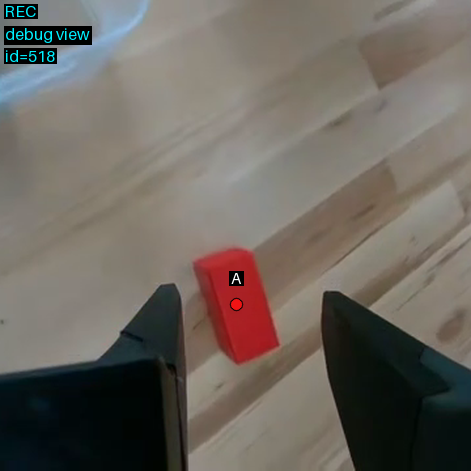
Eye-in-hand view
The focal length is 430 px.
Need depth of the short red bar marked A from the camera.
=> 0.244 m
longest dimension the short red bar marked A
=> 0.066 m
